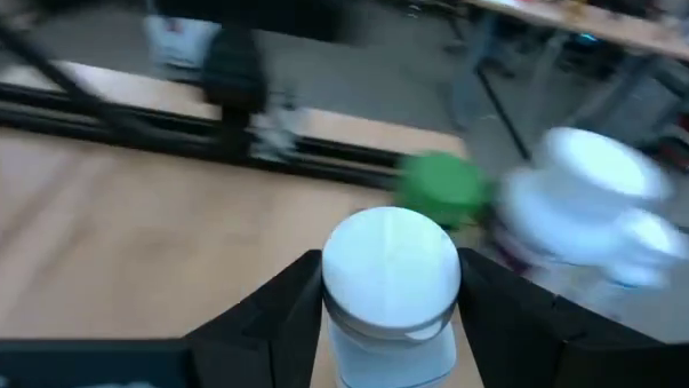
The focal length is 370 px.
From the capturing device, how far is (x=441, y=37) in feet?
11.609

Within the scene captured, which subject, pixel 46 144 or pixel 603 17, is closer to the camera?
pixel 46 144

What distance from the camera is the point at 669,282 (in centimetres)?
177.6

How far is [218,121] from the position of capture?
49.1cm

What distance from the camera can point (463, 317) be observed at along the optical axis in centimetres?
9.4

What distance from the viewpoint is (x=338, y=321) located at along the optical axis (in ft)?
0.320

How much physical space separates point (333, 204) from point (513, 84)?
3.143 metres

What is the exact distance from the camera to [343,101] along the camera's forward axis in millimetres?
2331

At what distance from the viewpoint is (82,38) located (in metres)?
2.159

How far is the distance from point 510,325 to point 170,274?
0.381 metres

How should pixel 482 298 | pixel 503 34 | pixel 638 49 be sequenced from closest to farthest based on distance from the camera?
pixel 482 298
pixel 638 49
pixel 503 34

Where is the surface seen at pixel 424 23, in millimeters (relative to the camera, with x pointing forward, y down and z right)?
(3740, -1722, 811)

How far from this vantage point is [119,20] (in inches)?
95.03

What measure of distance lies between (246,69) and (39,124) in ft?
0.946

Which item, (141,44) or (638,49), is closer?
(638,49)

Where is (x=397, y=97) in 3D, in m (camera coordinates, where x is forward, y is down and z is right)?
(2.508, -0.649, 0.357)

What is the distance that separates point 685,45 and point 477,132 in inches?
49.73
